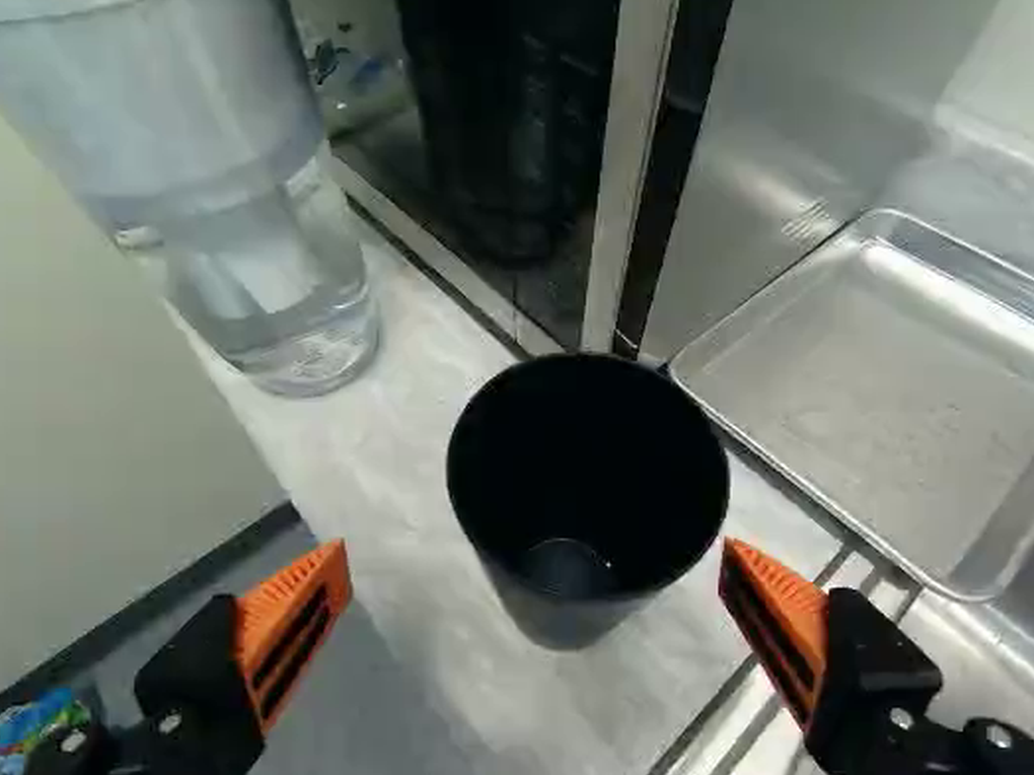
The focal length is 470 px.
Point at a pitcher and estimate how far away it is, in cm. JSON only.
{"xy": [148, 99], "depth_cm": 17.6}
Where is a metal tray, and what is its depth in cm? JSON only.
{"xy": [888, 395], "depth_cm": 35.9}
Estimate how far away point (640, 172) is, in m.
0.18
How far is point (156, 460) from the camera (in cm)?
85.0
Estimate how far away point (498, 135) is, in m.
0.23
